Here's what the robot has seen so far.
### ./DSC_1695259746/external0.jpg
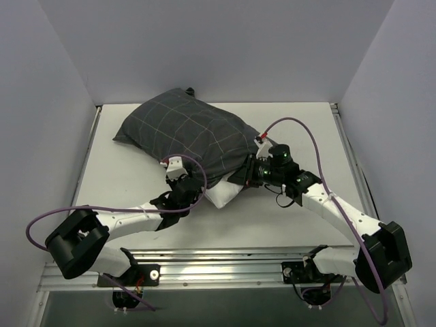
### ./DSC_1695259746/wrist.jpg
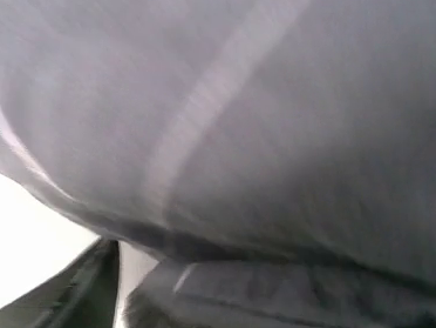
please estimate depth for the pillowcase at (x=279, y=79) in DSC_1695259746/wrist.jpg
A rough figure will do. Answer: 9 cm.
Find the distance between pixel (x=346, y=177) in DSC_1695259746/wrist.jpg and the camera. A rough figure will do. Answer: 9 cm.
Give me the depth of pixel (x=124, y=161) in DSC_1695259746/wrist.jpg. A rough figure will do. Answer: 11 cm.
